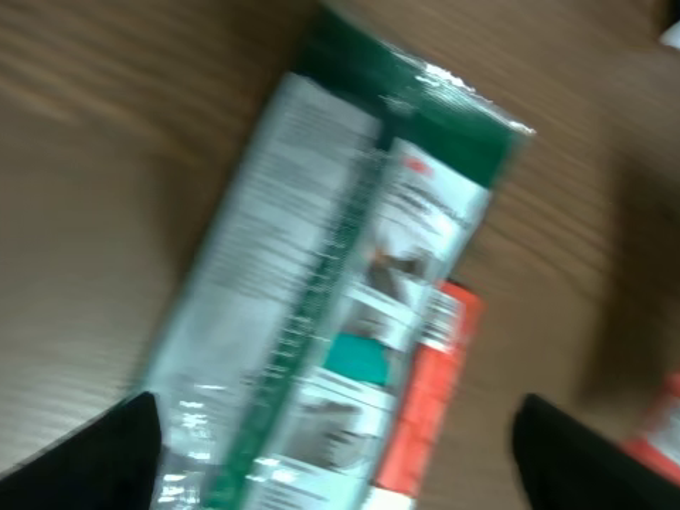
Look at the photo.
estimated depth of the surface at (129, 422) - 0.085 m.
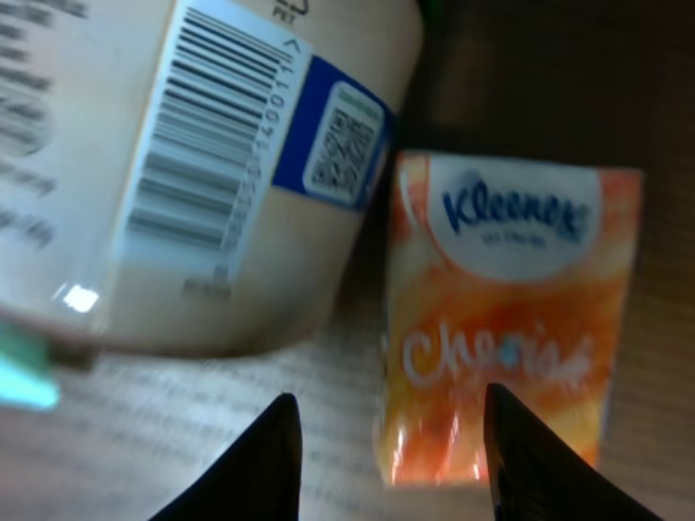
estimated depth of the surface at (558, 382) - 0.098 m.
